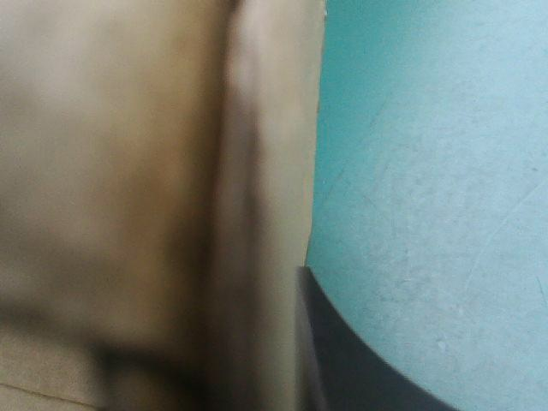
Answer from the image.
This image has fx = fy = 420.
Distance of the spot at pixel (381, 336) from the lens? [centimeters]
18.0 centimeters

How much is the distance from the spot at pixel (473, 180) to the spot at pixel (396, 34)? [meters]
0.098 meters

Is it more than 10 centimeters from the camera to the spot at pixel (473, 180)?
yes

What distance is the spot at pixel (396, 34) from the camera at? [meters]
0.245 meters

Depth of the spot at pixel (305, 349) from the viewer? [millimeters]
79 millimeters

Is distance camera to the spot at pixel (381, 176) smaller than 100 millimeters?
no

